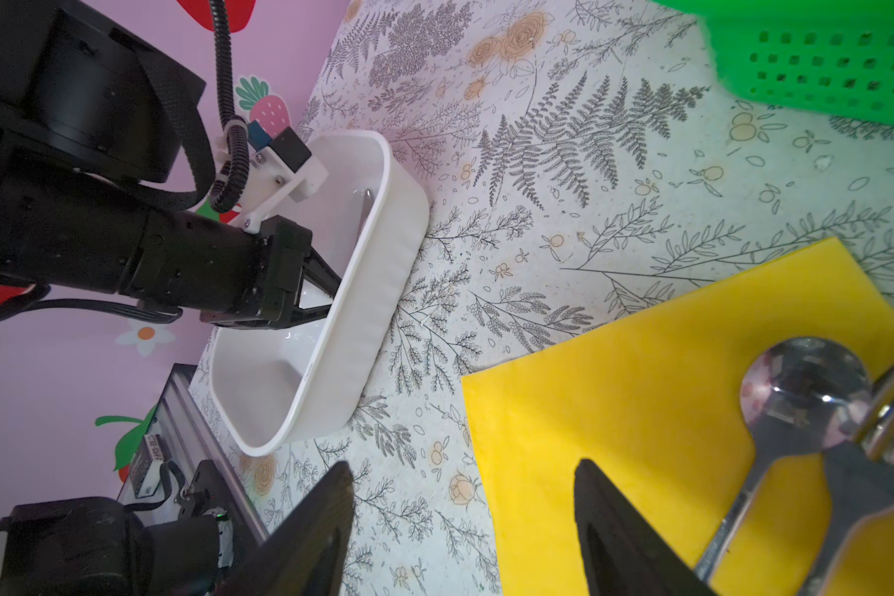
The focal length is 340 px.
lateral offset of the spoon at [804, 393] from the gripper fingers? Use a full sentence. Compared with the fingertips, the spoon at [804, 393] sits off to the side by 130 millimetres right.
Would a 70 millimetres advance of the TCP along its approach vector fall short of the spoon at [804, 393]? no
